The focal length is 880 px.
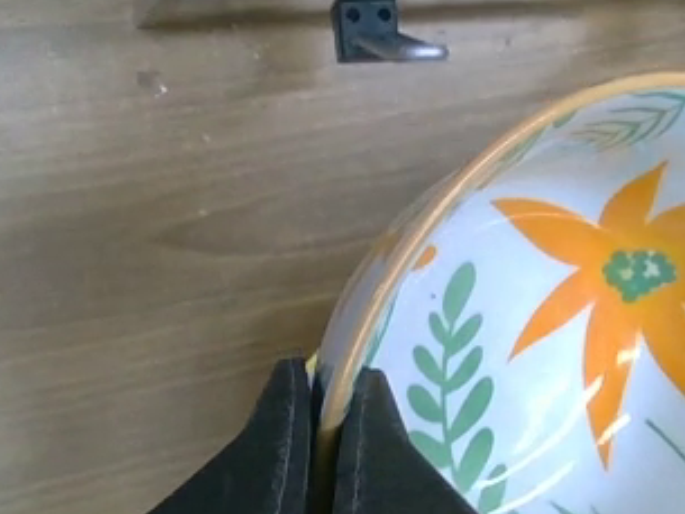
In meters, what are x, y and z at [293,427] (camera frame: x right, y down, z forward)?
(-0.006, 0.022, 0.111)

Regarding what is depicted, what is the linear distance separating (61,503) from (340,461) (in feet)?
0.852

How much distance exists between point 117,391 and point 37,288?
48 mm

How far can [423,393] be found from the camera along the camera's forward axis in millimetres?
176

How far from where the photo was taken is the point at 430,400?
0.178 meters

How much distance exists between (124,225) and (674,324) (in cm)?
20.5

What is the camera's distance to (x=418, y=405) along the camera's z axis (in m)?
0.177

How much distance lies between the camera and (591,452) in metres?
0.192

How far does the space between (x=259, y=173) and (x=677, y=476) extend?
197mm

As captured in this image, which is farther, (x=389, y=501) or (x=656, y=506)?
(x=656, y=506)

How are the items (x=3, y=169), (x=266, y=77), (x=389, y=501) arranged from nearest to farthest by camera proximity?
(x=389, y=501) < (x=3, y=169) < (x=266, y=77)

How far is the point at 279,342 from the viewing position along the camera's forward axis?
34.4 centimetres

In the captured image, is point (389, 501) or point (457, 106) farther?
point (457, 106)

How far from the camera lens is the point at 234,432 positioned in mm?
343

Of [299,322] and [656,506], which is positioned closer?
[656,506]

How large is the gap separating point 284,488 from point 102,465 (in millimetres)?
259

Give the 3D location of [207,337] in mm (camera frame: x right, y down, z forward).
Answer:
(-51, 31, 336)

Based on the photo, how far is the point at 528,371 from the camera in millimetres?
187

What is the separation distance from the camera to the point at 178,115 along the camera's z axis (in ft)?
1.062

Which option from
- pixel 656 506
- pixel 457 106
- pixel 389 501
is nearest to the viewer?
pixel 389 501

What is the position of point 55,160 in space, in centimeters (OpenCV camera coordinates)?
(-10.1, -3.4, 31.4)

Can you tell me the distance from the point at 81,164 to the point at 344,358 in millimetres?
219

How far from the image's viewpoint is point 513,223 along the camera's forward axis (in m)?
0.175
